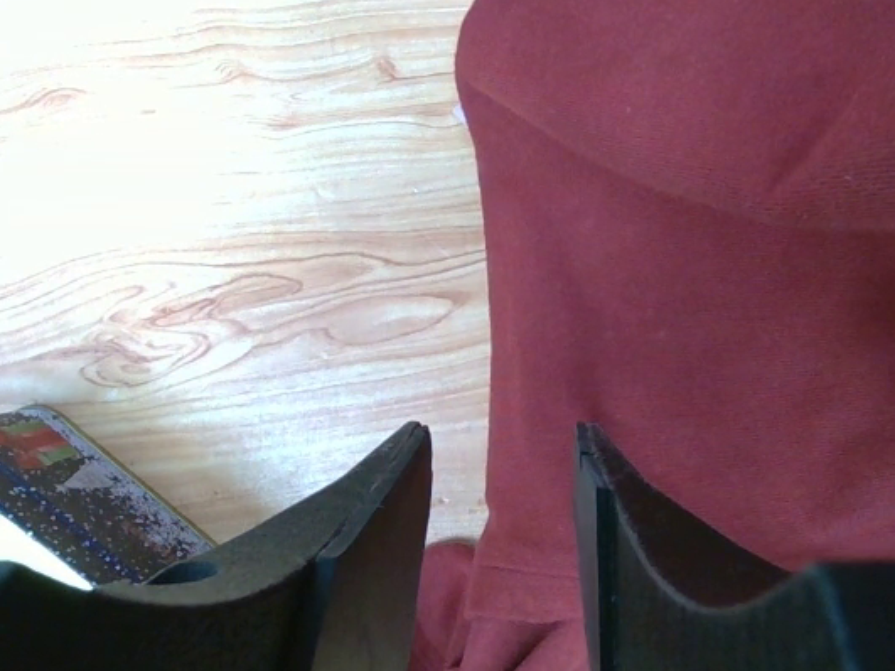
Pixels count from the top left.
The Euclidean distance from the gripper fingertips to the red garment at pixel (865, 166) is 8.5 cm.
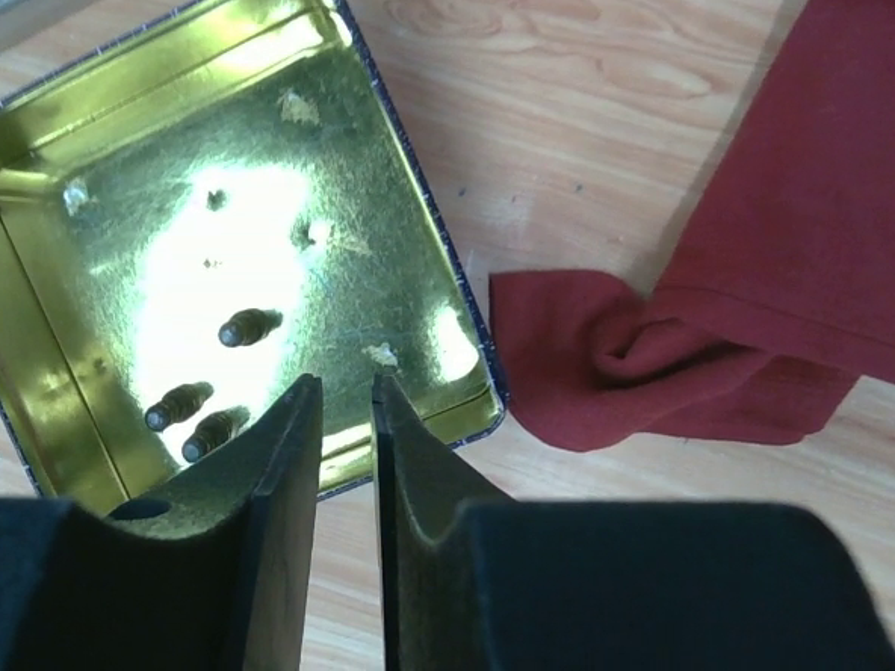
The Euclidean distance from the gripper fingertips to the shiny yellow square tray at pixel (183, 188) is 15.6 cm.
